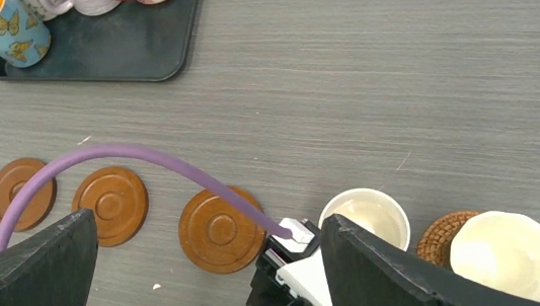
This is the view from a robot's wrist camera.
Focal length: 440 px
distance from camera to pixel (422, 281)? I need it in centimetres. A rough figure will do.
9
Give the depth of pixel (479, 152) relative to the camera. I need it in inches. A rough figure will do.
21
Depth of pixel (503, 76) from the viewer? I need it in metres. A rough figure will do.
0.56
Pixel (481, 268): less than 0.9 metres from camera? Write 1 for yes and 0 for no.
1
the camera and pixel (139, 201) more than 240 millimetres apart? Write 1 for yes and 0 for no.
1
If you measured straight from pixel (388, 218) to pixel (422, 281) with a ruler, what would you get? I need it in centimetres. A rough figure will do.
35
